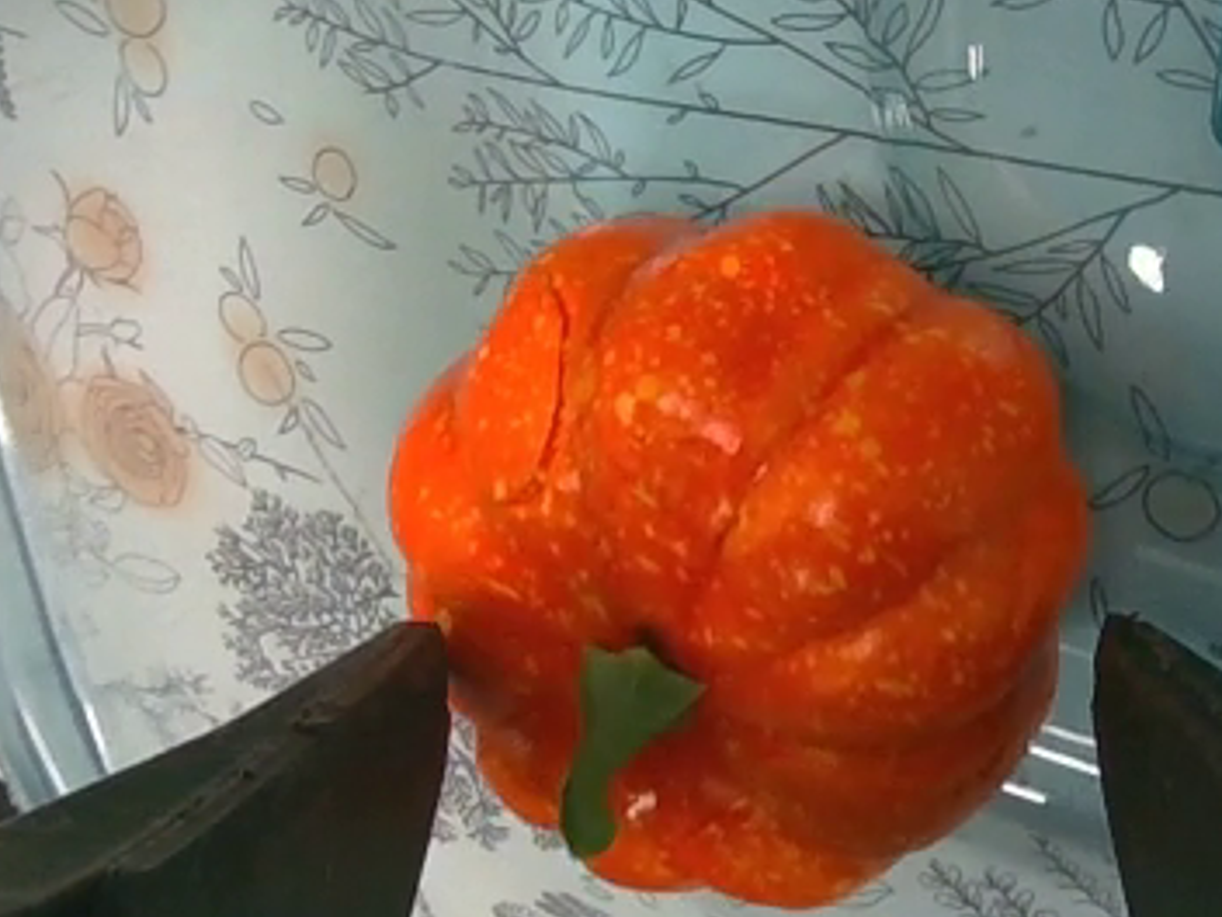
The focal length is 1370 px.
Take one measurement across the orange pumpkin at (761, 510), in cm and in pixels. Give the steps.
Actual size ≈ 7.0 cm
Edges: (566, 837), (907, 268)
Apparent size = √((907 − 566)² + (837 − 268)²) = 663 px
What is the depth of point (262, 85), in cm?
20.4
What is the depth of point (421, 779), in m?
0.140
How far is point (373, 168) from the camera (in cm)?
20.1
